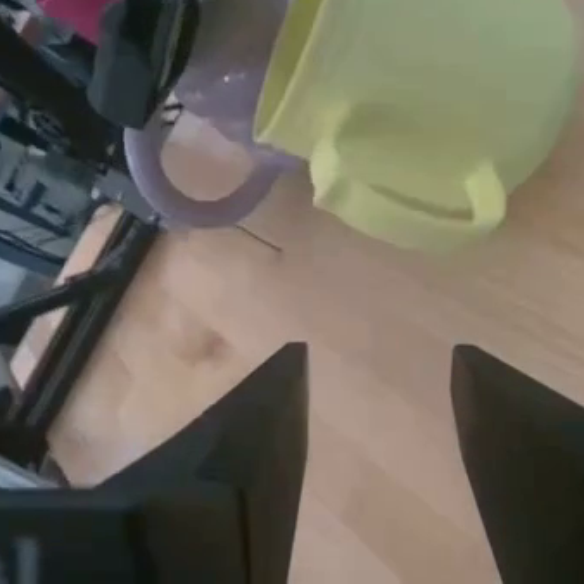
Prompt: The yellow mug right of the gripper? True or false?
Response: True

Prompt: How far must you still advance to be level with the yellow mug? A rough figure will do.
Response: 0.10 m

